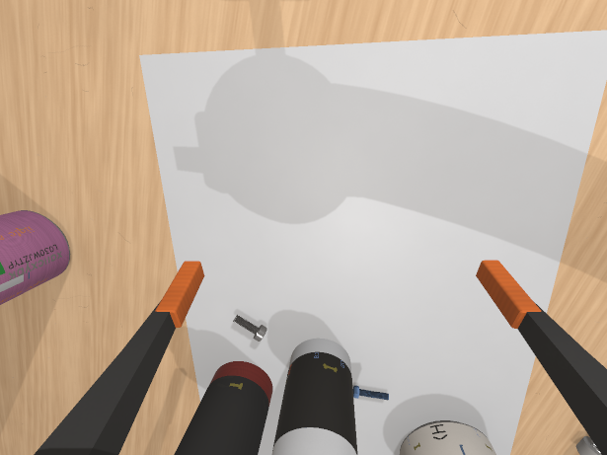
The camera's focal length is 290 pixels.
The range from the camera to point (77, 361) is 253 mm.
The distance from the camera to the bolt @ (369, 394) is 225 mm.
The bottle @ (317, 409) is at a depth of 163 mm.
From the camera, point (145, 449) is more distant than point (581, 263) by 95 mm.
Along the camera's viewing axis, point (186, 232) is 206 mm out.
